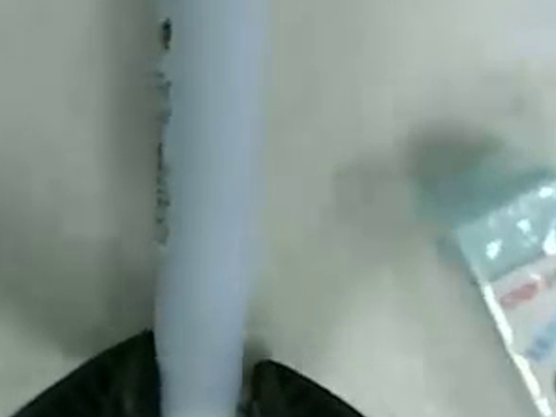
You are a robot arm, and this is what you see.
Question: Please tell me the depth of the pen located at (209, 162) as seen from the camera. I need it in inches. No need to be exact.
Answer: roughly 5 inches

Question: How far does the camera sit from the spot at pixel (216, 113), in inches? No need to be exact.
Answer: roughly 5 inches

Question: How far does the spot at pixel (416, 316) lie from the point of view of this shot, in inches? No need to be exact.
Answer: roughly 5 inches

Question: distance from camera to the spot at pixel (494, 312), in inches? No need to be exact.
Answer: roughly 5 inches

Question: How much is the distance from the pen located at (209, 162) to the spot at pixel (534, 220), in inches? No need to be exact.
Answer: roughly 2 inches

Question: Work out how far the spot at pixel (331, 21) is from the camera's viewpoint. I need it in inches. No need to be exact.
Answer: roughly 5 inches

